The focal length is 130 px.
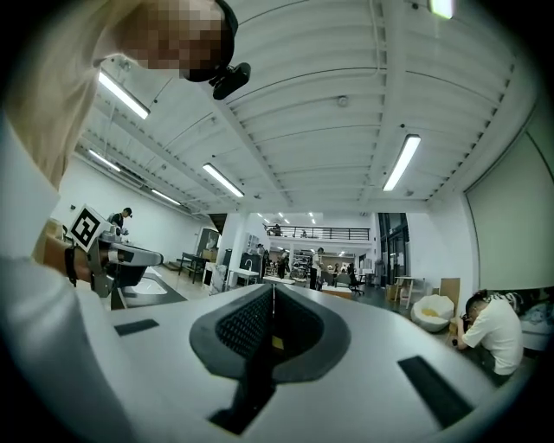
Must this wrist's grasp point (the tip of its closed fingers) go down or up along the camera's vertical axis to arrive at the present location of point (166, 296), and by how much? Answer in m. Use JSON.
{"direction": "down", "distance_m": 0.573}

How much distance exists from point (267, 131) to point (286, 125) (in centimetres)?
30.5

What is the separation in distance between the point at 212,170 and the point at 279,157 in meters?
1.278

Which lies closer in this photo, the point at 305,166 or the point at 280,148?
the point at 280,148

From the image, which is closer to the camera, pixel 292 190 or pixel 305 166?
pixel 305 166

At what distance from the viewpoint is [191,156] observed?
7.692 feet

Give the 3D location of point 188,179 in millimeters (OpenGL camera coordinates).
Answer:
(-2564, 1141, -3257)

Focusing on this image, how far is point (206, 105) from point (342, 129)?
6.232 ft

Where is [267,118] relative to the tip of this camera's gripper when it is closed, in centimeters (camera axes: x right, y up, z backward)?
(-11.8, 141.3, -140.6)

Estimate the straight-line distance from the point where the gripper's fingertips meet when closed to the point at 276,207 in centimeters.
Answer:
385.5

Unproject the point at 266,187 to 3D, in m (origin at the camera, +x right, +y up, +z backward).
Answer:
(-0.276, 0.801, -3.224)

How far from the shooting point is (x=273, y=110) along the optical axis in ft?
4.542

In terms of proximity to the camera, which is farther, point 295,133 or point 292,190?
point 292,190

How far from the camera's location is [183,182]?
11.420ft

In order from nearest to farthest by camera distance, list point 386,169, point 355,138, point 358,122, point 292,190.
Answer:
1. point 358,122
2. point 355,138
3. point 386,169
4. point 292,190

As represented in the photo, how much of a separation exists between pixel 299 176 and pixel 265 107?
150.2 centimetres

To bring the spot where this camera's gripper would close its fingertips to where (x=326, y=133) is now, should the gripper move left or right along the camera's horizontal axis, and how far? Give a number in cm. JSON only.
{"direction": "right", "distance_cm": 71.0}

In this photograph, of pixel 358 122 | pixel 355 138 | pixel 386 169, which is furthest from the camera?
pixel 386 169

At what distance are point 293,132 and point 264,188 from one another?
175.4 centimetres

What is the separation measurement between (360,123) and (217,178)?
2.644m

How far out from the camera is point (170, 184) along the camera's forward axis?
3629 mm

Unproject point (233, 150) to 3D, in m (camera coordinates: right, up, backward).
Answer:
(-0.796, 1.254, -2.143)

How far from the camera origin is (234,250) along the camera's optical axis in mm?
3849

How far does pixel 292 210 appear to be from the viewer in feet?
12.479

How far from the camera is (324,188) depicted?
2.818 meters

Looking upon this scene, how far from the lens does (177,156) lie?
2.347 meters

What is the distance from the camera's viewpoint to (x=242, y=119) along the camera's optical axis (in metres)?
1.552
